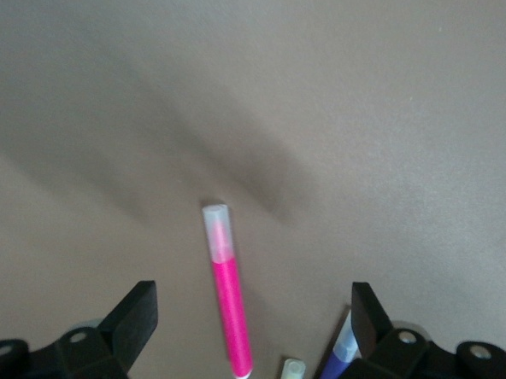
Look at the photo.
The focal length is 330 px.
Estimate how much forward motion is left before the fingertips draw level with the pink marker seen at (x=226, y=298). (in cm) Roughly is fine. 6cm
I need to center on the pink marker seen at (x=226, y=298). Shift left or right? Left
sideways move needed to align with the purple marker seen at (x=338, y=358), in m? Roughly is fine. 0.06m to the right
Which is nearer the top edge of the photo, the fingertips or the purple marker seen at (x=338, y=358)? The fingertips
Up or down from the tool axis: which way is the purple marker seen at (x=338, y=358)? Down
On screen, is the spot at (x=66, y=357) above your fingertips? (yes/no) No
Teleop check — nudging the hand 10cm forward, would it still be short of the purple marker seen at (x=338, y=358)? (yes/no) No
